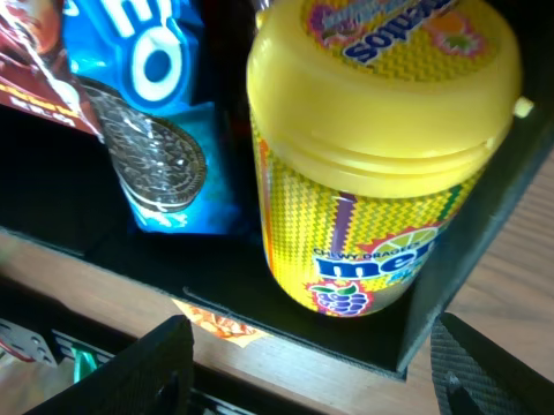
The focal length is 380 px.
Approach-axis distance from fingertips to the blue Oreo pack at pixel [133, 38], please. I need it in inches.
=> 1 inch.
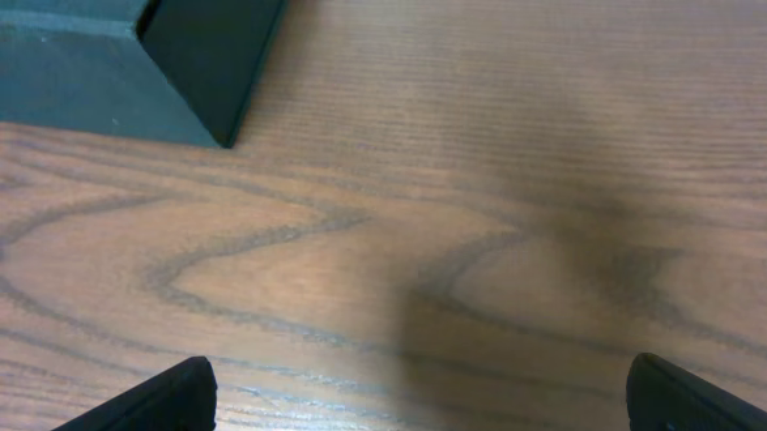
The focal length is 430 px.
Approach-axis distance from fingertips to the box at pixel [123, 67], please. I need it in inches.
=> 5 inches.
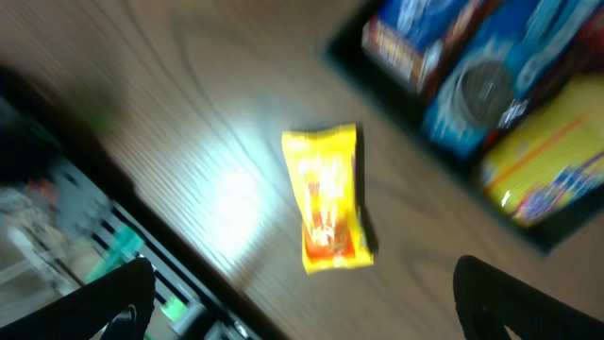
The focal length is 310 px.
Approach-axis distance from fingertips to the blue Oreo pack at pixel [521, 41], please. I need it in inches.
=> 5 inches.
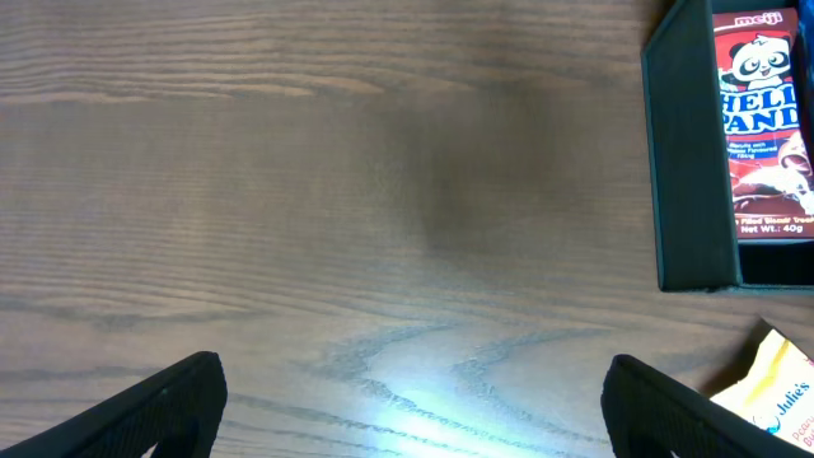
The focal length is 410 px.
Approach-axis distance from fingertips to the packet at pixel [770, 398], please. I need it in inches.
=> 4 inches.
